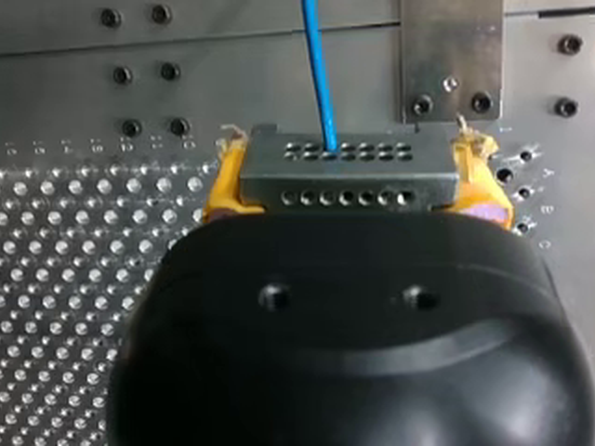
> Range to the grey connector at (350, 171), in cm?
The depth is 12.2 centimeters.
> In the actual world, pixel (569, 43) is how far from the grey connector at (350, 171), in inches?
Roughly 8.3 inches in a straight line.
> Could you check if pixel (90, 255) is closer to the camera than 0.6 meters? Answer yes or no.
yes
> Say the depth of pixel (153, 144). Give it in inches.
I'd say 13.5 inches.
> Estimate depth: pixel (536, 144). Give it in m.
That's 0.292 meters.
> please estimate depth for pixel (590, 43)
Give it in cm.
The camera is 27.2 centimeters from pixel (590, 43).
